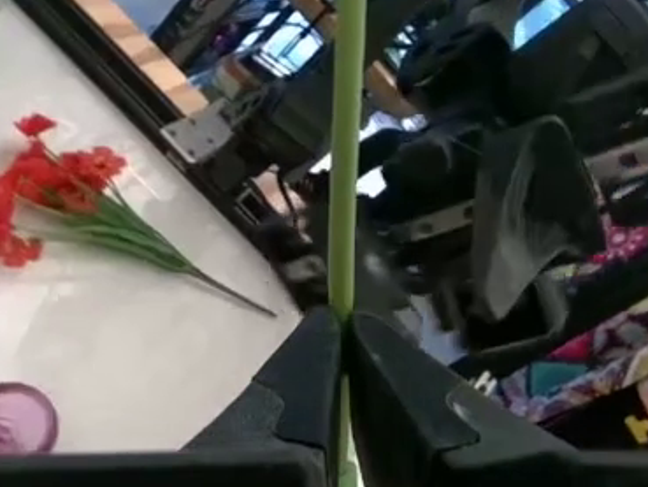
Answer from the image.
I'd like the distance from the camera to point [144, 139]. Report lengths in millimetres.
618 millimeters

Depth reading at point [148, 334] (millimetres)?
458 millimeters

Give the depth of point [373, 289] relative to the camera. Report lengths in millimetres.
223 millimeters

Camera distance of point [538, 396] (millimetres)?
2925 millimeters

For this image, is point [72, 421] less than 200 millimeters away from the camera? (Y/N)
N

